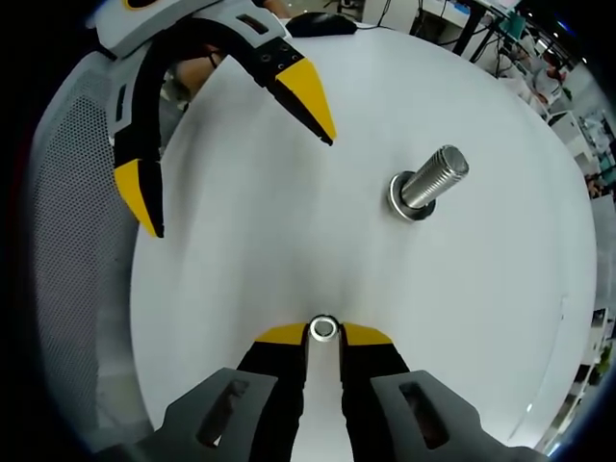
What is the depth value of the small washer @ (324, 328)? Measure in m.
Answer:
approx. 0.123 metres
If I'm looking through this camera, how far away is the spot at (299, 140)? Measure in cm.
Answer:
approx. 14.9 centimetres
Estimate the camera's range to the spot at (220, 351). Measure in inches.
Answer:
approx. 4.7 inches
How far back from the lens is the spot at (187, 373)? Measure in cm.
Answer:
approx. 11.4 centimetres
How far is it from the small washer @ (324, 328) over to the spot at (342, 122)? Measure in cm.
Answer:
approx. 15.9 centimetres
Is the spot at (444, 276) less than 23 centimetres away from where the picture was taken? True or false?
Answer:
true
